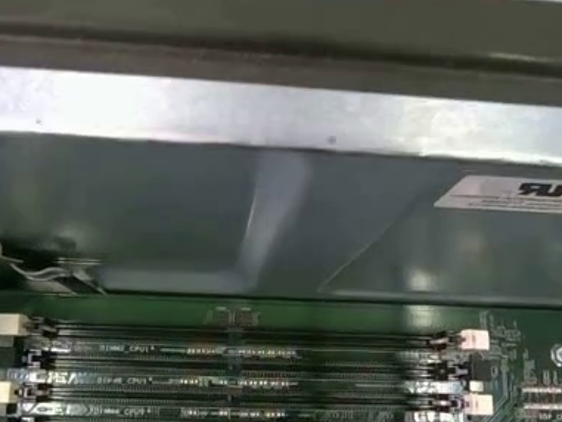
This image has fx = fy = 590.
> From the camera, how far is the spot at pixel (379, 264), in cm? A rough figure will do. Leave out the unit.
16
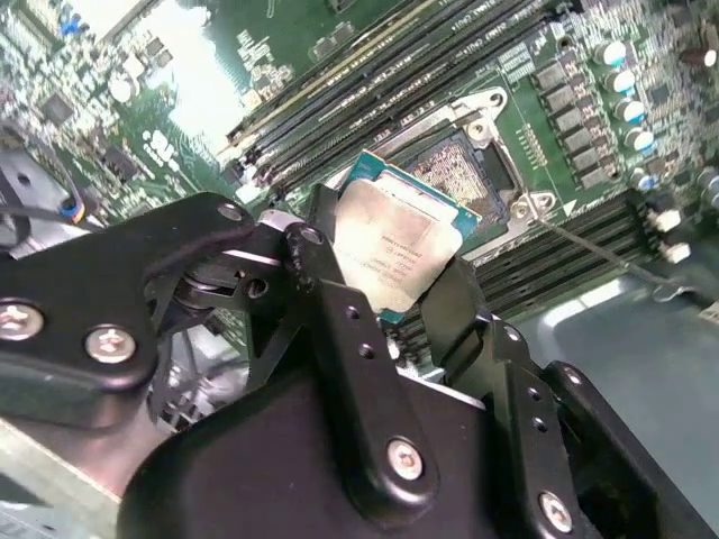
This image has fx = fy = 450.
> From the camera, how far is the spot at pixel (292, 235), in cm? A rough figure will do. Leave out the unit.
11
